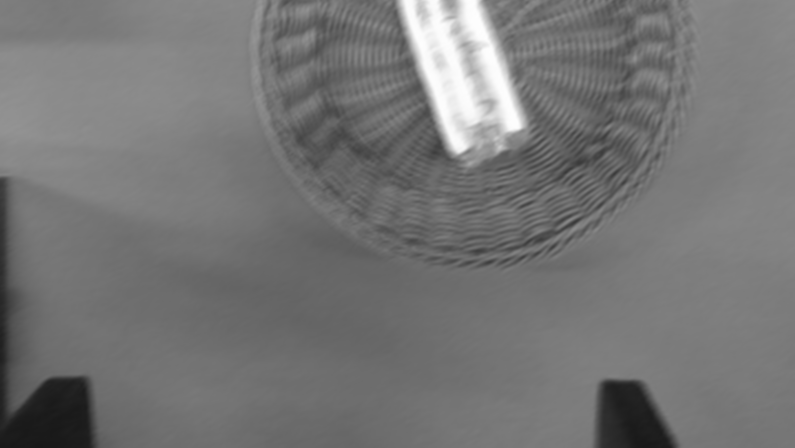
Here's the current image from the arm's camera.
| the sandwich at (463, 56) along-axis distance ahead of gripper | 37.2 centimeters. |
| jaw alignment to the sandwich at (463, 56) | 4.4 centimeters to the right, 2.9 centimeters up. |
